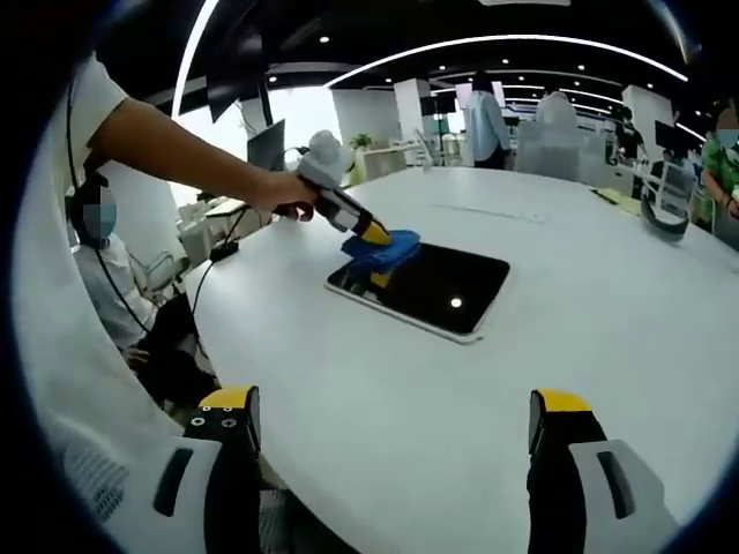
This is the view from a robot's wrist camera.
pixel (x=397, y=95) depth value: 476.4 cm
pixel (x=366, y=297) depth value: 30.2 cm
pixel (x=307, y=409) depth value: 18.5 cm
